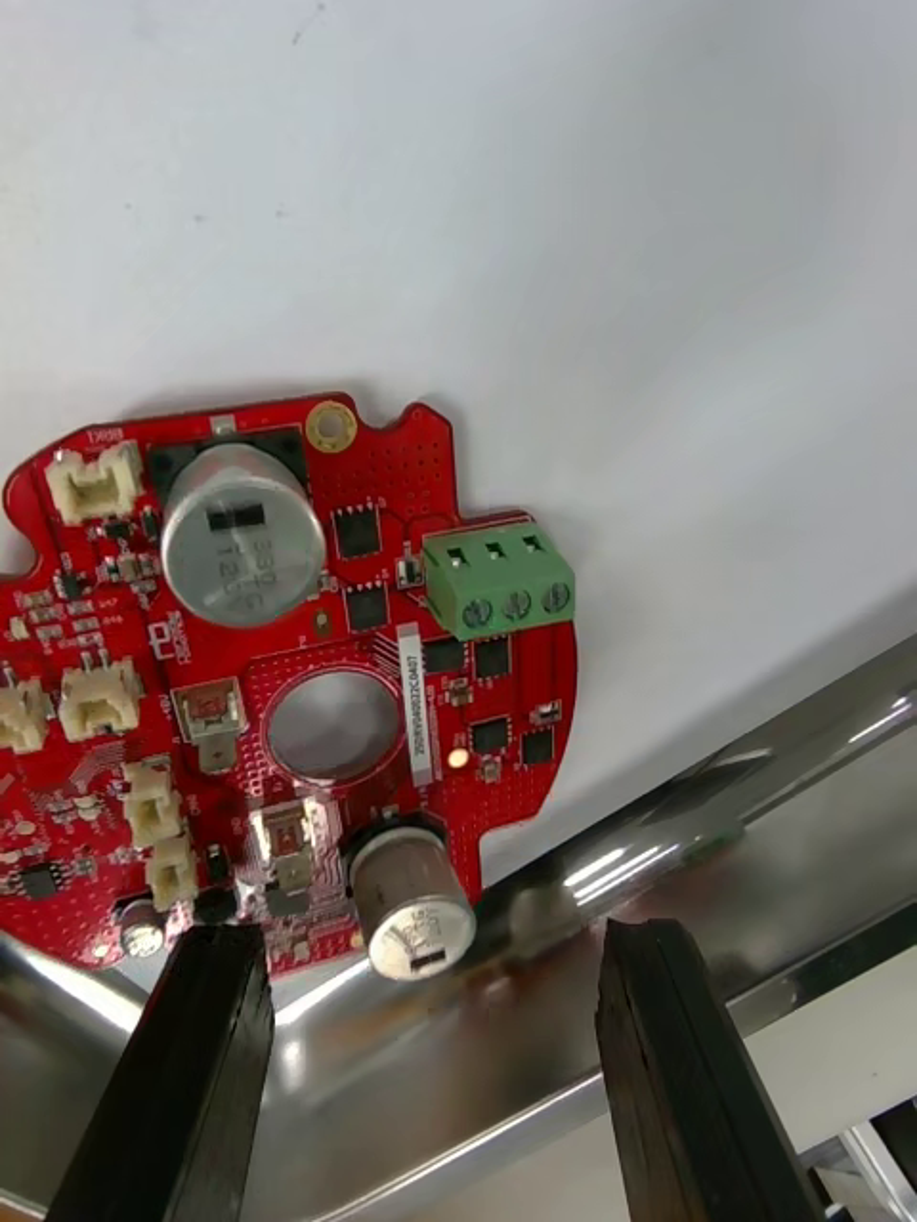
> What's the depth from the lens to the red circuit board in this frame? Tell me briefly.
Estimated at 10.2 cm.
